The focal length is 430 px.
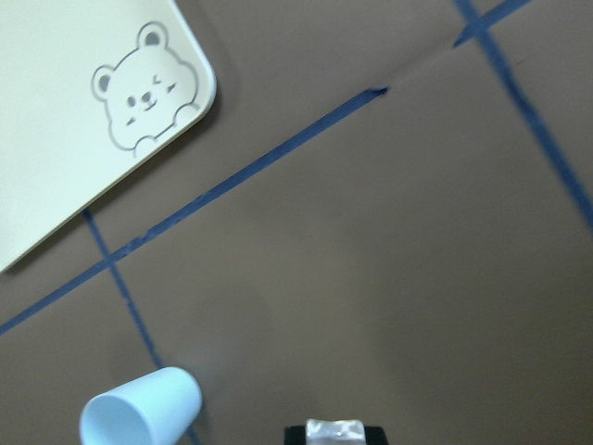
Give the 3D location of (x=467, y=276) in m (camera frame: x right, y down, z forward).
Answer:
(0.126, 0.041, 0.319)

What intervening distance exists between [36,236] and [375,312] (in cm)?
37.2

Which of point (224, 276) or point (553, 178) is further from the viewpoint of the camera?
point (224, 276)

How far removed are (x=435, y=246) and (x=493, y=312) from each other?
6.3 cm

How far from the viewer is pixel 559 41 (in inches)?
11.28

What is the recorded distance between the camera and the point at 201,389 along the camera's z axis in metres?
0.408

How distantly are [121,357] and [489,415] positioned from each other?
1.135 feet

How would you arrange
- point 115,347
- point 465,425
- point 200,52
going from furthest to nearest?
point 115,347 → point 200,52 → point 465,425

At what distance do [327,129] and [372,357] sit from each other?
0.189m

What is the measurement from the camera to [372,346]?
13.69 inches

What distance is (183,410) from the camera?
1.243ft

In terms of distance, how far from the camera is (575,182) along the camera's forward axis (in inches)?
11.41

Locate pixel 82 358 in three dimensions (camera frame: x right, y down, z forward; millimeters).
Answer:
(-232, 147, 460)

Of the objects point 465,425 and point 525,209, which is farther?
point 465,425

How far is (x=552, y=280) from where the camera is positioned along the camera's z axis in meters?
0.299

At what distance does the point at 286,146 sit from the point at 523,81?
7.09 inches

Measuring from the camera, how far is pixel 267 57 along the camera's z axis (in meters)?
0.359

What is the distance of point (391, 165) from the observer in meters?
0.331

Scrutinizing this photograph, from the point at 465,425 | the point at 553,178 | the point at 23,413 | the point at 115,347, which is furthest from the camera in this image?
the point at 23,413

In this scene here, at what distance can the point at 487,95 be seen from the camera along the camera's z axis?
304mm

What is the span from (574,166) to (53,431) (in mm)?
576

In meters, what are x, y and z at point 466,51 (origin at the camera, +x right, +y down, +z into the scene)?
(0.121, -0.122, 0.307)

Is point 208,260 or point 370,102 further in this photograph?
point 208,260
